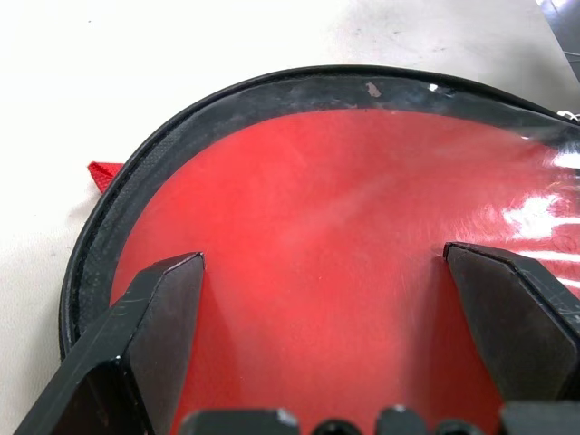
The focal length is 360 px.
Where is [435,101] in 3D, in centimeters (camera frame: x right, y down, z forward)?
(5.7, -4.6, 14.1)

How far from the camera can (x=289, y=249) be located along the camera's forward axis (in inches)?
4.27

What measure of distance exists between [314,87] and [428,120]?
0.153ft

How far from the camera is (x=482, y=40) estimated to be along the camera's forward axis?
0.200 meters

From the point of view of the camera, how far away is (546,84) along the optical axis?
17.7cm

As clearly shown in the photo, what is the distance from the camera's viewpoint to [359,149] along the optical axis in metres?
0.129

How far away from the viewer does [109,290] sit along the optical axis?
9.8 cm

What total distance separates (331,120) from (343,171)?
0.081 ft

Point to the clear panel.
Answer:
(326,236)

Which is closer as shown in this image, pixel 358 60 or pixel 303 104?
pixel 303 104

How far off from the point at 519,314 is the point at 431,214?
4.8 centimetres

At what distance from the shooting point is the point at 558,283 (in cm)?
7.0

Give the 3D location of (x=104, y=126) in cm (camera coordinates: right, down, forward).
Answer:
(-8.2, -4.1, 15.7)

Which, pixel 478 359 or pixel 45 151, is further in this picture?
pixel 45 151

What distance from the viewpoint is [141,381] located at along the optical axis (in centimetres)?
6.2

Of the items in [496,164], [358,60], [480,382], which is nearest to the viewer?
[480,382]

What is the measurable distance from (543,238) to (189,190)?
0.113 metres

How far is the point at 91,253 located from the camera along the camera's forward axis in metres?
0.103
